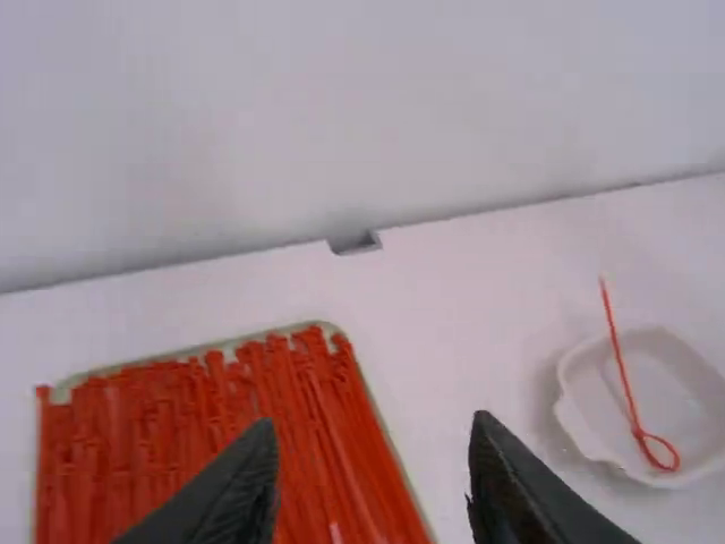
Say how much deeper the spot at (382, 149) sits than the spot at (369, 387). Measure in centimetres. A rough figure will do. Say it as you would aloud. ten centimetres
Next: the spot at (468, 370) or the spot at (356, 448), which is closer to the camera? the spot at (356, 448)
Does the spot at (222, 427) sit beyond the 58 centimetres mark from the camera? nope
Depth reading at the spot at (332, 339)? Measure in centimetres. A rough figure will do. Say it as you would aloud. forty-four centimetres
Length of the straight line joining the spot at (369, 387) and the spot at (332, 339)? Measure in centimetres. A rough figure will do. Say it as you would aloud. six centimetres
